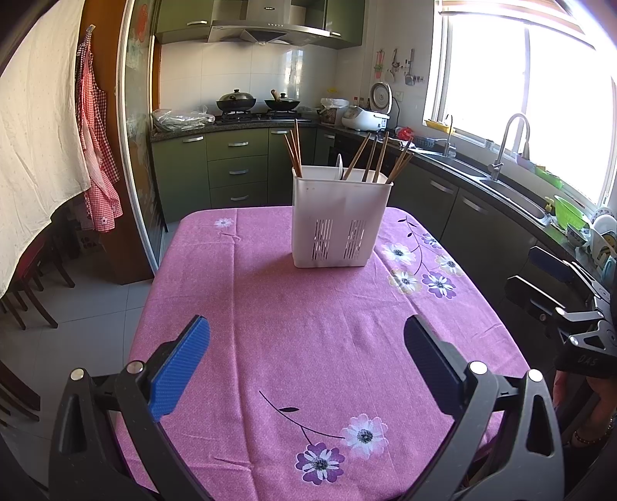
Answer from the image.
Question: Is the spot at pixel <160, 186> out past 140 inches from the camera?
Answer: No.

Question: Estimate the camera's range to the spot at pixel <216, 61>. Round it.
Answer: 57 inches.

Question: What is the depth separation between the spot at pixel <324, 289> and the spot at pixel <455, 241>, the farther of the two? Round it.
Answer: 21 inches.

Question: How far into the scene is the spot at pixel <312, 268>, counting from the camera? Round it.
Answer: 16 inches.

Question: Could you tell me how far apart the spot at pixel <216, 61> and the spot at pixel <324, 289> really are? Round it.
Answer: 86 inches.

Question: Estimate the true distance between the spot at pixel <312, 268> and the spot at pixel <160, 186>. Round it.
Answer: 63 inches.

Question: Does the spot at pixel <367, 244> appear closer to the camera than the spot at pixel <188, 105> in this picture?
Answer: Yes.

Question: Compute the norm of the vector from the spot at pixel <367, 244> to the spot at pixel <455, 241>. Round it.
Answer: 29 inches.

